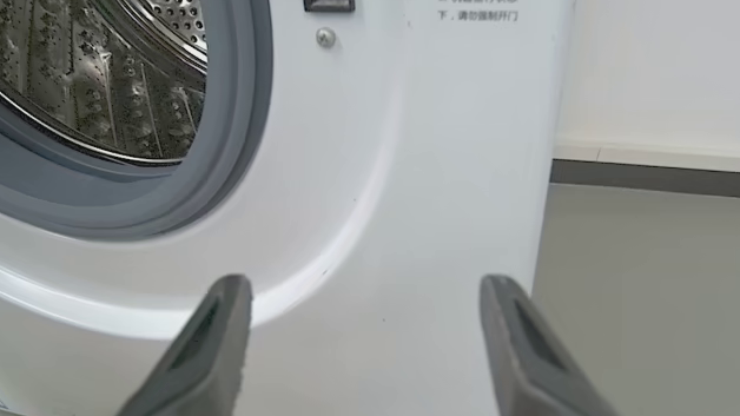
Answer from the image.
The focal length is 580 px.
Measured from the camera, the spot at pixel 8,276 sits behind the spot at pixel 596,413 by 38.1 centimeters.
From the lens, the spot at pixel 457,329 is about 33.0 centimeters away.
From the camera's viewpoint, the closer of the spot at pixel 195,210 and the spot at pixel 715,170 is the spot at pixel 195,210.
The camera sees the spot at pixel 97,38 at a depth of 69.8 centimeters.
The camera sees the spot at pixel 13,407 at a depth of 61.1 centimeters.
The vector from the spot at pixel 715,170 to the spot at pixel 8,276 has a length of 88.8 centimeters.
Between the spot at pixel 97,38 and the spot at pixel 596,413, the distance is 75.5 centimeters.
